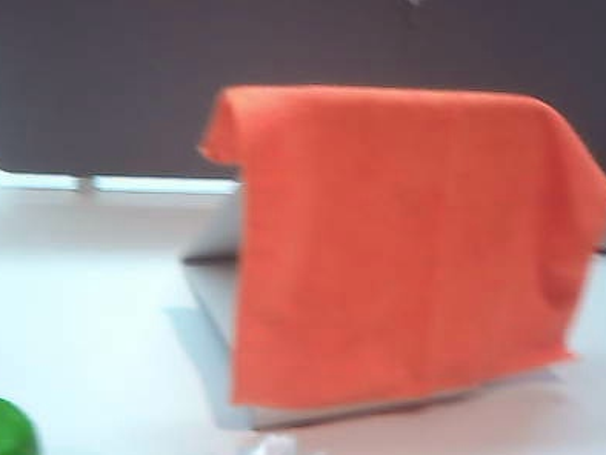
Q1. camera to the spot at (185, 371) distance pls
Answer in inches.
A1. Roughly 20.4 in.

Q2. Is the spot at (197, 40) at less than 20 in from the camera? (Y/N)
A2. N.

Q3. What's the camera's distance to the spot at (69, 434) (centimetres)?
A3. Roughly 44.6 cm.

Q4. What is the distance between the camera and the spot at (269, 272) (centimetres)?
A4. Roughly 43.6 cm.

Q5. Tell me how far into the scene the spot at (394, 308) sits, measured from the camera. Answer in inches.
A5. Roughly 19.1 in.

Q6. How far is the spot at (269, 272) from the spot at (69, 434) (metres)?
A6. Roughly 0.167 m.

